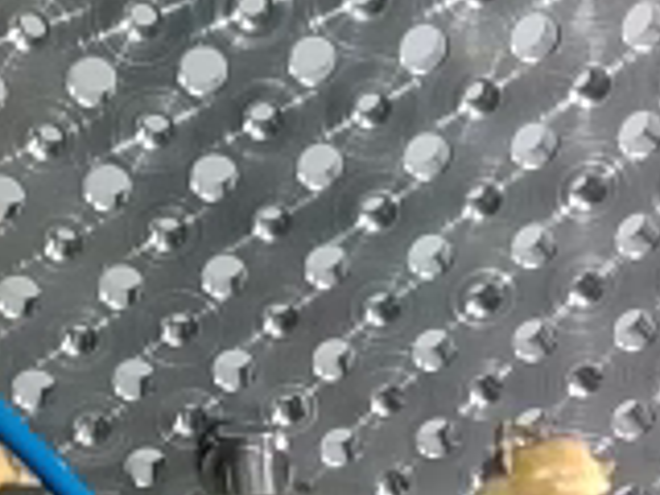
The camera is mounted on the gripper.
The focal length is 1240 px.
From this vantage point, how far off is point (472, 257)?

About 26.1 centimetres.

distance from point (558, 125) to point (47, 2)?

About 10.3 centimetres.

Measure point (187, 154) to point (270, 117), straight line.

About 1.8 centimetres.

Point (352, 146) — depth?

About 25.0 centimetres.

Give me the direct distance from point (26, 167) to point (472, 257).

About 9.3 centimetres.

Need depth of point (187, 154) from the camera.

About 24.6 centimetres.

